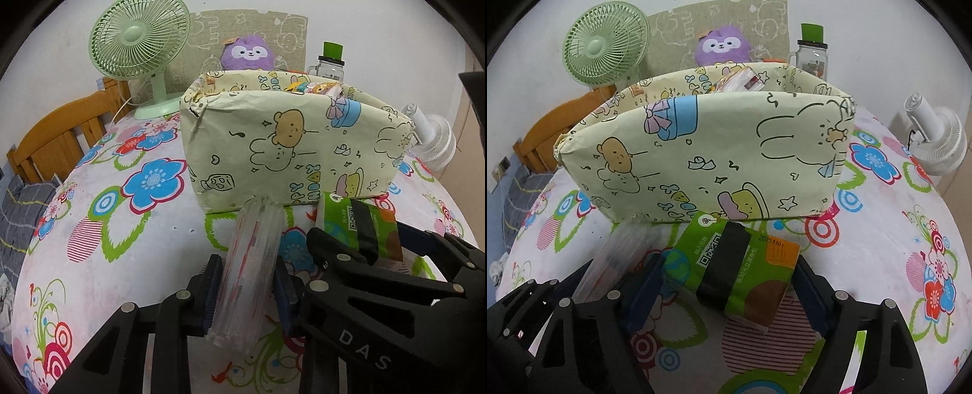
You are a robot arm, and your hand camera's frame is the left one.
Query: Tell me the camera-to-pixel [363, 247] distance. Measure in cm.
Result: 10.1 centimetres.
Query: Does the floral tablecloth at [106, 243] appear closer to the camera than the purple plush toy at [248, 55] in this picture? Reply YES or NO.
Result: YES.
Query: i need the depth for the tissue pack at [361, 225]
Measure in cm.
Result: 11.5 centimetres.
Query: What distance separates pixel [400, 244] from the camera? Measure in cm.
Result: 9.8 centimetres.
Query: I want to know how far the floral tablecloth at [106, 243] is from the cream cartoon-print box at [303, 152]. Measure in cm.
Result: 18.3 centimetres.
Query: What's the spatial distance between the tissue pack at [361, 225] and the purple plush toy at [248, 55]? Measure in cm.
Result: 45.5 centimetres.
